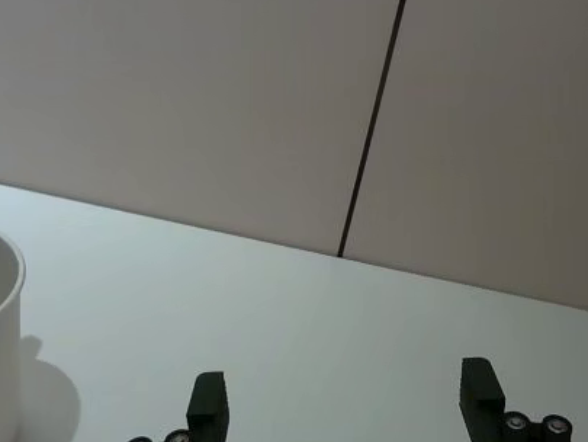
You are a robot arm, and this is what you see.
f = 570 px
the spot at pixel (555,44) vs the spot at pixel (564,272) nearer camera:
the spot at pixel (555,44)
extra camera distance the spot at pixel (128,199) compared to the spot at pixel (399,387):
10.3cm
the spot at pixel (311,372) camera range:
36.9cm
distance the spot at pixel (128,199) to the spot at pixel (311,372):
21.1cm
est. distance the spot at pixel (12,146) to the spot at pixel (399,387):
34.9cm
